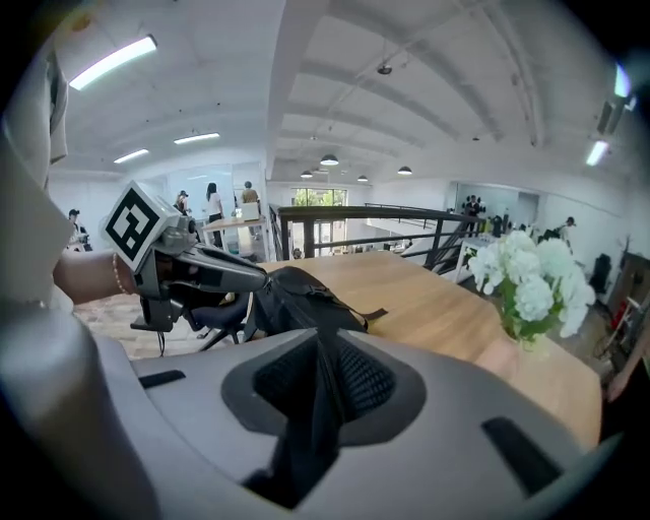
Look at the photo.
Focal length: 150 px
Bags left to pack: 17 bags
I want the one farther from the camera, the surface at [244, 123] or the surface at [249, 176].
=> The surface at [249, 176].
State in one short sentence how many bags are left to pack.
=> There are 17 bags left to pack.
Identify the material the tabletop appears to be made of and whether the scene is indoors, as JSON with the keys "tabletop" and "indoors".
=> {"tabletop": "wood", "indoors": true}
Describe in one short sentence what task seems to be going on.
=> Someone seems to be handling a black bag with hand-held grippers.
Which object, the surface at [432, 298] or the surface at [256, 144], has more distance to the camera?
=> The surface at [256, 144].
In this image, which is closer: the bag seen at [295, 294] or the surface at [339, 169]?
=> The bag seen at [295, 294].
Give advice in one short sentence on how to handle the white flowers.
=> Move them gently and avoid squeezing the blooms, since the petals could be crushed.
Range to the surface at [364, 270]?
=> 0.68 meters.
